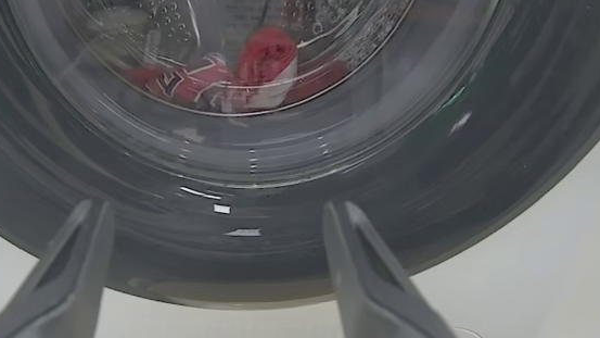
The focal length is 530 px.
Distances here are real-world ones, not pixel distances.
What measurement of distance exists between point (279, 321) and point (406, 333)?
1.304 feet

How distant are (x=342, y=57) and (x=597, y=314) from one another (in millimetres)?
534

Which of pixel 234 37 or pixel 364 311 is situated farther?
pixel 234 37

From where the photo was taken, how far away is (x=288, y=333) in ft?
1.530

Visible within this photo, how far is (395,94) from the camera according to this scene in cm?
37.0

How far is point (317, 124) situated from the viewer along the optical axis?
388mm

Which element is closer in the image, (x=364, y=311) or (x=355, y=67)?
(x=364, y=311)

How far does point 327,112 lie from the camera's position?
15.52 inches

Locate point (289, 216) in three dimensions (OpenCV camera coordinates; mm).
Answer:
(-8, 32, 357)

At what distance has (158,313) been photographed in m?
0.428

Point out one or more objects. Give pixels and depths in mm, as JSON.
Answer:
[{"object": "clothes", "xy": [240, 74], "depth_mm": 420}]

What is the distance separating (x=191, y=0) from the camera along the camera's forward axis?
37.6cm

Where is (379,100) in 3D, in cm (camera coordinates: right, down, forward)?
(5.4, -4.7, 37.4)

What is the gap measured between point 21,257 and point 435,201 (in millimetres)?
294

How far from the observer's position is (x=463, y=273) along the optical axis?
45.9cm

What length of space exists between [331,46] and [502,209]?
0.165 m

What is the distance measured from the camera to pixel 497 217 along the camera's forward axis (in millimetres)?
360
